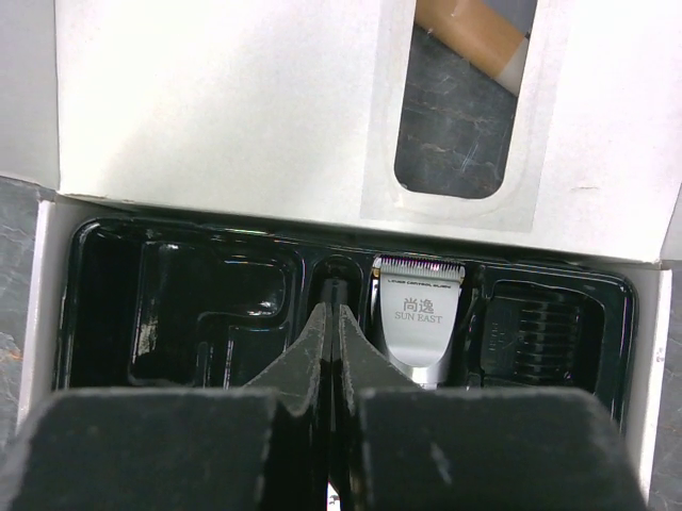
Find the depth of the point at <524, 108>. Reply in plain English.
Seen from the camera, the point at <524, 108> lies at a depth of 16.2 cm.

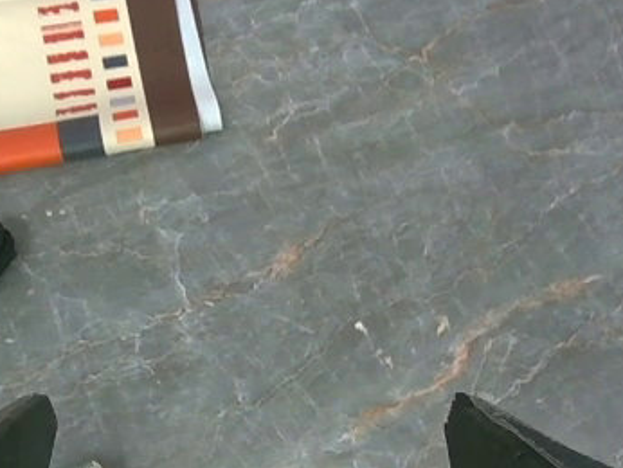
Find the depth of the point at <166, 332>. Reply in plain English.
Seen from the camera, the point at <166, 332> lies at a depth of 37.9 cm.

